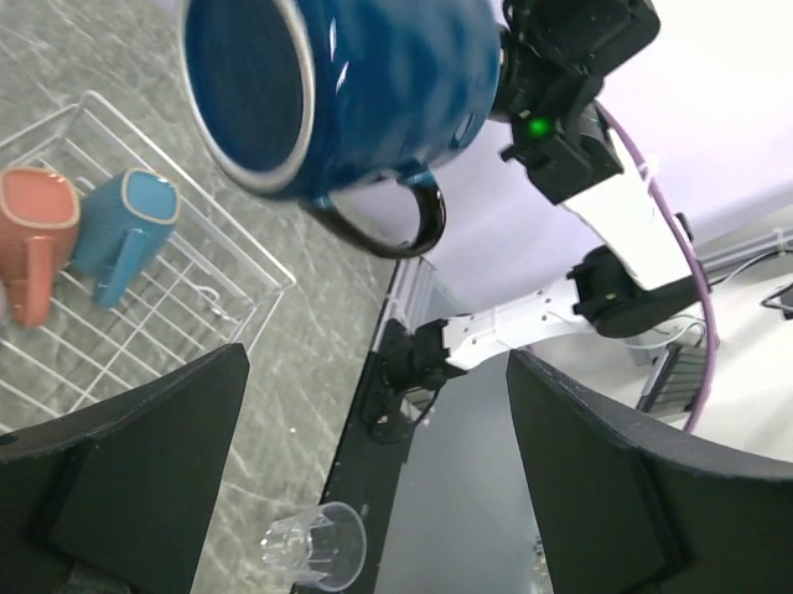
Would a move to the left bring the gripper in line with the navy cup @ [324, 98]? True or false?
true
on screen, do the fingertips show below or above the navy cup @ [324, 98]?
below
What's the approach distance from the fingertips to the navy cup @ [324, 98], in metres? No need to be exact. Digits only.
0.04
